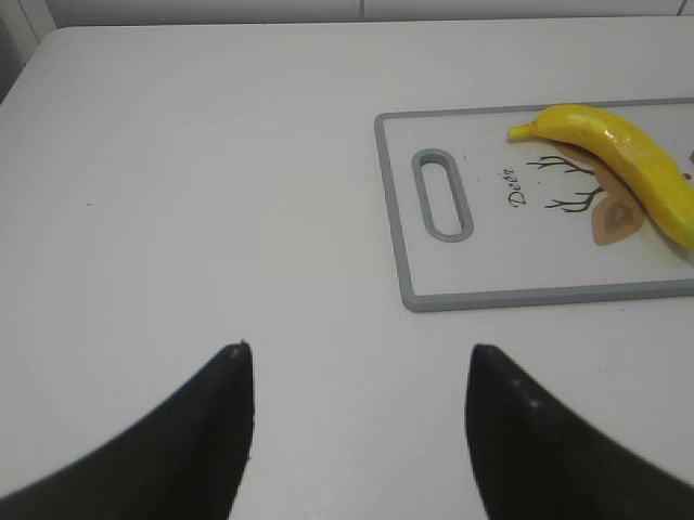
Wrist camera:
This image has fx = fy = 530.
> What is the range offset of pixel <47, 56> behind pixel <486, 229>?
176 millimetres
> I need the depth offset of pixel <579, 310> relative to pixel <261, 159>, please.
-106 millimetres
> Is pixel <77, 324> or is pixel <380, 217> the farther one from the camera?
pixel <380, 217>
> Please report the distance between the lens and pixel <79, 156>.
500 millimetres
